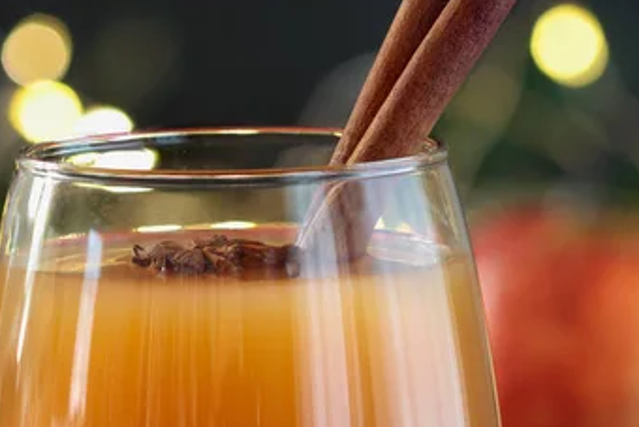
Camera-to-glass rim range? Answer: About 40.2 cm.
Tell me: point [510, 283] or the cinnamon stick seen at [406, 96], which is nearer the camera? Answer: The cinnamon stick seen at [406, 96] is in front.
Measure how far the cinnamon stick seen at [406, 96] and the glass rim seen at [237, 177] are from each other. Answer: ~3.9 cm
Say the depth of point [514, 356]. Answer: The camera is 52.9 cm from point [514, 356].
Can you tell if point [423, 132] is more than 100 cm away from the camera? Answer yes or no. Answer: No
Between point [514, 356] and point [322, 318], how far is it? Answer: About 12.8 cm apart.
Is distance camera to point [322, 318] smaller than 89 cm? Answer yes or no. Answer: Yes
